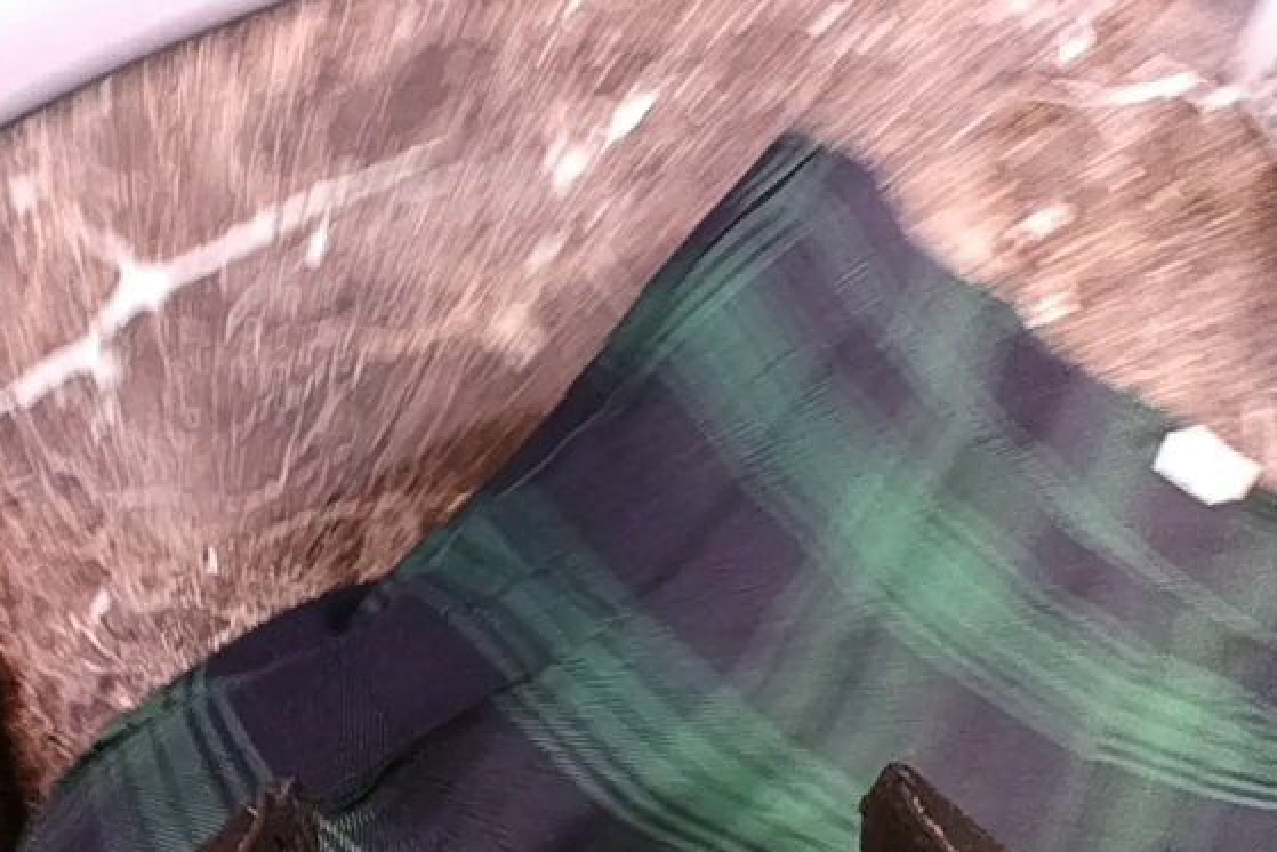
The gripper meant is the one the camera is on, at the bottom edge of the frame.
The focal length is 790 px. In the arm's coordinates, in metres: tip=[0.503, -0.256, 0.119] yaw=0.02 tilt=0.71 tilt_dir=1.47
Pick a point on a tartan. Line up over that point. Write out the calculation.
Tartan: pixel (773, 608)
Where the gripper would land: (548, 728)
Gap right in the picture ~ 0.055 m
Gap up in the picture ~ 0.030 m
Picture right, in the arm's axes = (cos(yaw), sin(yaw)) = (cos(0.02), sin(0.02)) = (1.000, 0.020)
Picture up, in the arm's axes = (-sin(yaw), cos(yaw)) = (-0.020, 1.000)
Move = gap right * picture right + gap up * picture up = 0.055 * (1.000, 0.020) + 0.030 * (-0.020, 1.000) = (0.054, 0.031) m
Goal = tip + move = (0.503, -0.256) + (0.054, 0.031) = (0.557, -0.225) m
Distance to move = sqrt(0.054**2 + 0.031**2) = 0.062 m
Lined up to begin with (within 0.02 m)? 0.062 >= 0.02, so no
